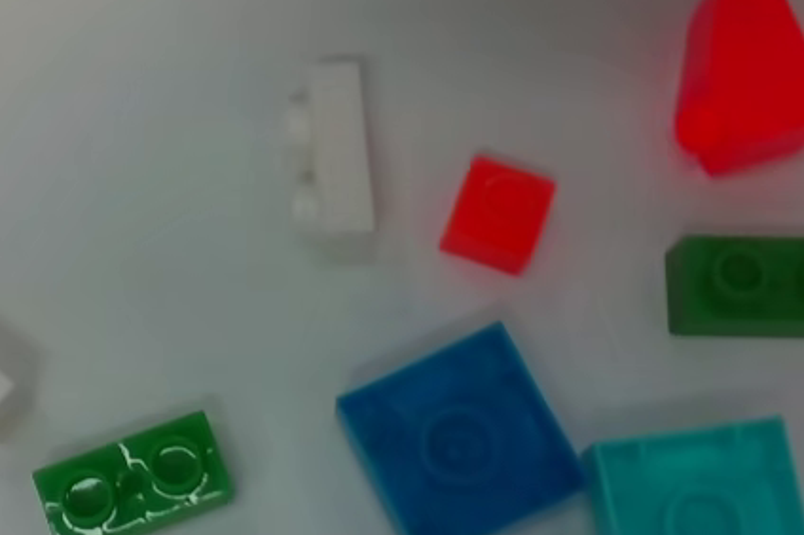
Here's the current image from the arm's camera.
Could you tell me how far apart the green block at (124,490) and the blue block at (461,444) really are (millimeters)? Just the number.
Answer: 57
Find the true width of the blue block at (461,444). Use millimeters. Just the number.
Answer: 33
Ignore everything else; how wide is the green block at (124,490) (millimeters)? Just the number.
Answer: 16
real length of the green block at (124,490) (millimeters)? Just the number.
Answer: 31
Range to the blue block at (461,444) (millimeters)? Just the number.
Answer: 194
